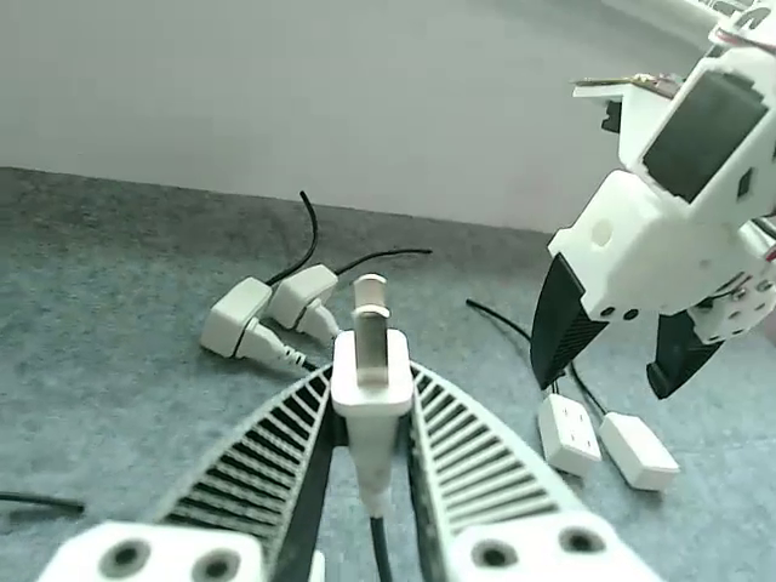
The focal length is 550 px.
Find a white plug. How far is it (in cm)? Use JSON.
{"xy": [372, 388], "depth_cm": 11.7}
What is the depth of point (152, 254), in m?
0.378
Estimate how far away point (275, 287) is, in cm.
39.1
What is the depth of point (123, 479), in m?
0.244
